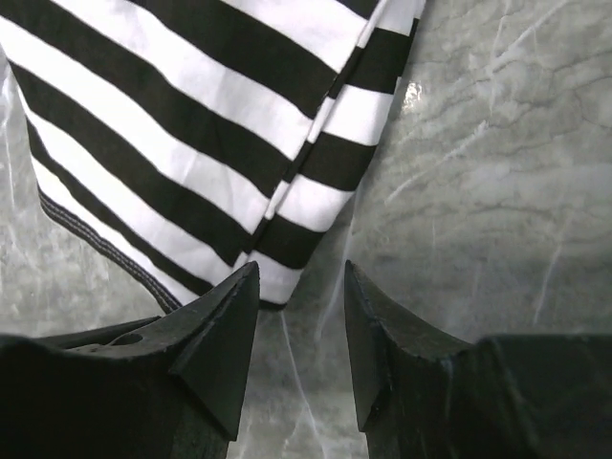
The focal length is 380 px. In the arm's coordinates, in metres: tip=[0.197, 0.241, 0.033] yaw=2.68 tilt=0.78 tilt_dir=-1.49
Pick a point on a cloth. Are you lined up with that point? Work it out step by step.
Cloth: at (205, 131)
Spot straight below the gripper: (327, 257)
Error right in the image ≈ -0.046 m
Error up in the image ≈ 0.056 m
Image right, in the arm's axes = (cos(yaw), sin(yaw)) = (cos(2.68), sin(2.68)) = (-0.895, 0.445)
Image up, in the arm's axes = (-sin(yaw), cos(yaw)) = (-0.445, -0.895)
Move = error right × image right + error up × image up = -0.046 × (-0.895, 0.445) + 0.056 × (-0.445, -0.895) = (0.016, -0.071) m
New position = tip + move = (0.197, 0.241) + (0.016, -0.071) = (0.213, 0.170) m
Length of the move = √(0.016² + (-0.071)²) = 0.073 m
Lined up (within 0.02 m)? 0.073 ≥ 0.02, so no
